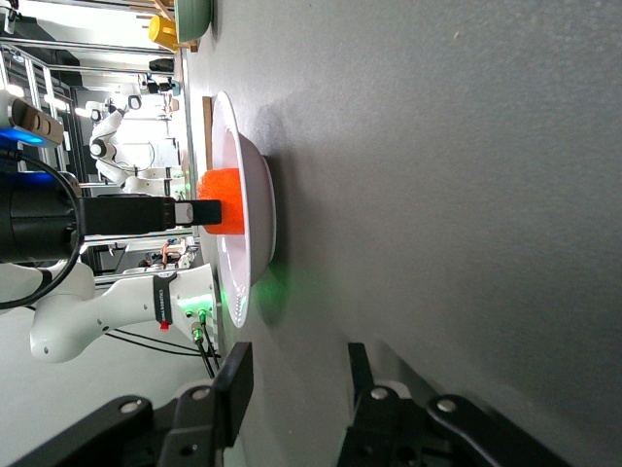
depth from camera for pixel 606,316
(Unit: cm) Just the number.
7.7
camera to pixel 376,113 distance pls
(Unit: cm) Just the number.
15.6
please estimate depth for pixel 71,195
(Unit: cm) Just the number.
30.4
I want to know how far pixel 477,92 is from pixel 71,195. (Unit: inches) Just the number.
12.4
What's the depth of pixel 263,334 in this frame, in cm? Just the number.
41.5
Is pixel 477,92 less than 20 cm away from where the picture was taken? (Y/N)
Y
